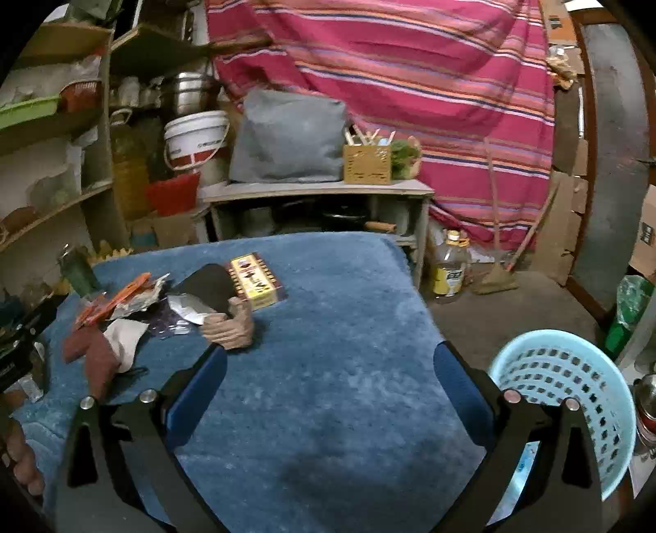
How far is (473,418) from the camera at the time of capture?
6.5 centimetres

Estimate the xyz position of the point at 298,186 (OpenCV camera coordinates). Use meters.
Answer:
(-0.099, -0.267, 0.784)

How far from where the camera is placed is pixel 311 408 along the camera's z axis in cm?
19.1

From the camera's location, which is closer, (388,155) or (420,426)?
(420,426)

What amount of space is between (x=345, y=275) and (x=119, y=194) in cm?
90.5

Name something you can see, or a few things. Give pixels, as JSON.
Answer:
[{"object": "pale blue basket", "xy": [562, 386]}]

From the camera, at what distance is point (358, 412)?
183 millimetres

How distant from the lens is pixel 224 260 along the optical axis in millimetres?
424

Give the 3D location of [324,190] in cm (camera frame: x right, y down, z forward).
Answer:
(-1.6, -23.6, 73.5)

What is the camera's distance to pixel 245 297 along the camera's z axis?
1.013ft

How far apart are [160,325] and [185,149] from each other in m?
0.847

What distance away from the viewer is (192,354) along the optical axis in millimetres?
245

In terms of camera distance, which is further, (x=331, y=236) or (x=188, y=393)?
(x=331, y=236)

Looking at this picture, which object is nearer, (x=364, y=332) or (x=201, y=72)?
(x=364, y=332)

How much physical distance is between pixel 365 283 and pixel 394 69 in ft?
3.433

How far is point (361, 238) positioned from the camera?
0.473 metres

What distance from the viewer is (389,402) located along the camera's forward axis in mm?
189

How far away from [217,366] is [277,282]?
242 millimetres
